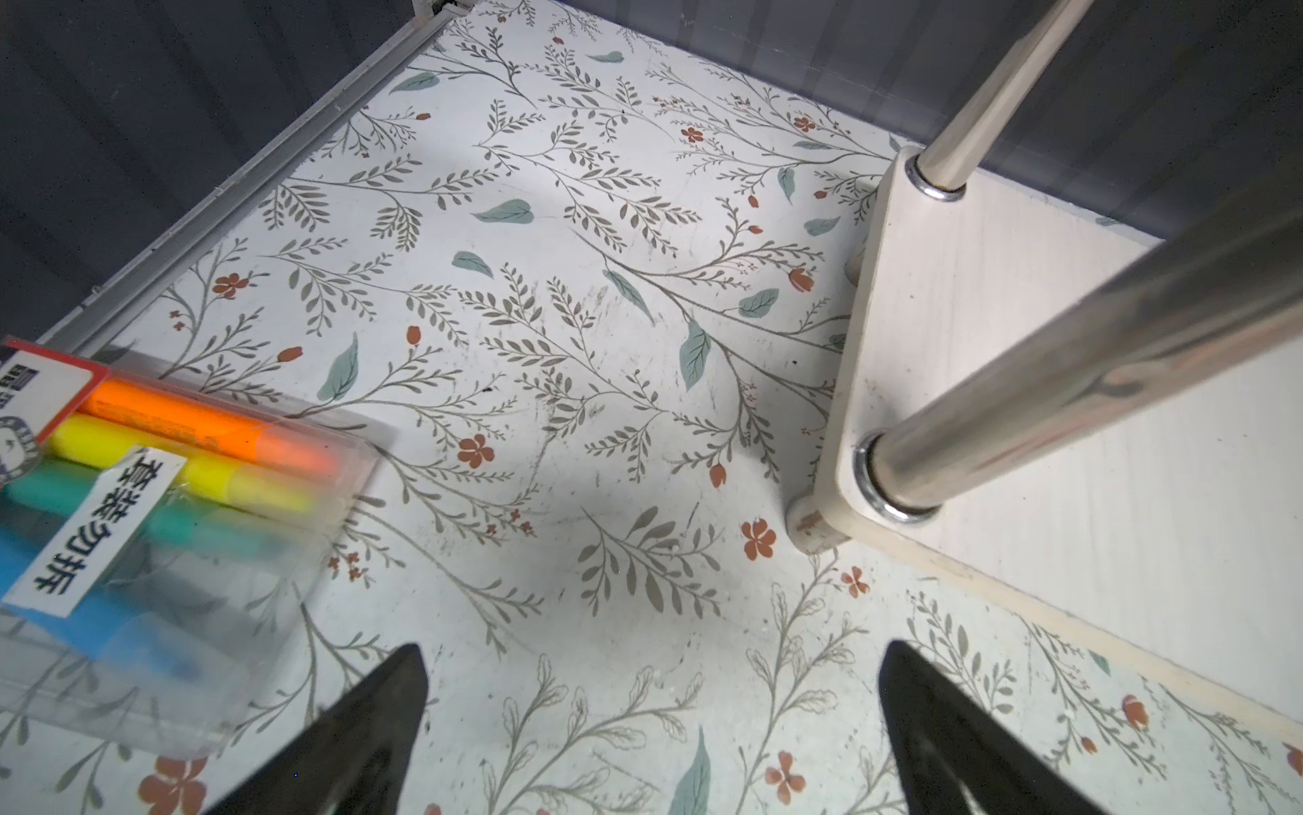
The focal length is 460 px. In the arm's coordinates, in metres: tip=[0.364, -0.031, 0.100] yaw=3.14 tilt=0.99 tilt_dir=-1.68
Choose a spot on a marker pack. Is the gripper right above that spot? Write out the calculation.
Marker pack: at (142, 492)
Spot straight below the gripper: (611, 679)
Gap right in the image ≈ -0.160 m
Gap up in the image ≈ 0.052 m
Image right, in the arm's axes = (cos(yaw), sin(yaw)) = (cos(3.14), sin(3.14)) = (-1.000, 0.002)
Image up, in the arm's axes = (-sin(yaw), cos(yaw)) = (-0.002, -1.000)
Move = gap right × image right + gap up × image up = -0.160 × (-1.000, 0.002) + 0.052 × (-0.002, -1.000) = (0.160, -0.052) m
Target = tip + move = (0.364, -0.031) + (0.160, -0.052) = (0.524, -0.083) m
Length of the move = √(0.160² + (-0.052)²) = 0.168 m
Lined up (within 0.02 m)? 0.168 ≥ 0.02, so no
